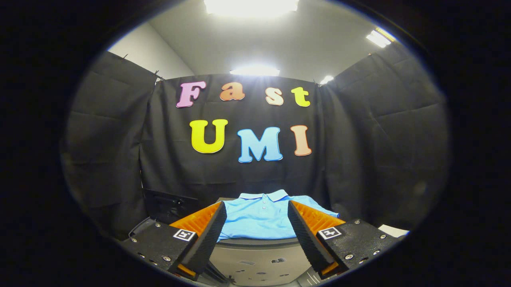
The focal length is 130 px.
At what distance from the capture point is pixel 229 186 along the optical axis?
95.5 centimetres

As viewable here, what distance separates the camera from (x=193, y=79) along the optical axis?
100.6 cm

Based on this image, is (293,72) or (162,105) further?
(293,72)

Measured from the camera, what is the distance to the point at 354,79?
69.3 cm

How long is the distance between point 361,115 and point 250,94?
0.963 metres

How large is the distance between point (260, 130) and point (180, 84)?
3.176 feet

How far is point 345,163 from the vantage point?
80.1 cm

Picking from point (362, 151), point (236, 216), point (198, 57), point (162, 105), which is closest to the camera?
point (236, 216)

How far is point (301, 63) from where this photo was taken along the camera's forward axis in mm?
2127

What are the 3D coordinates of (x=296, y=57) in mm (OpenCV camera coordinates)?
(760, -2090, 1946)

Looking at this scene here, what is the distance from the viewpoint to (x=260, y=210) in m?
0.340

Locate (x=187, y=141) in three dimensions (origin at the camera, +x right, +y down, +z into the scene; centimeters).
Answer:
(-59.0, -3.3, 93.4)

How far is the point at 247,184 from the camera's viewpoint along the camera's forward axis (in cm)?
97.4

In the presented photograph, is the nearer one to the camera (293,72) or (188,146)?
(188,146)

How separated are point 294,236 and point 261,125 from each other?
3.103 ft

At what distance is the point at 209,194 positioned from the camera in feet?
2.994

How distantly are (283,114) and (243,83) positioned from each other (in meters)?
0.524

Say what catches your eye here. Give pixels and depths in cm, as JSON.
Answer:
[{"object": "light blue polo shirt", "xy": [259, 217], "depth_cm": 30.3}]
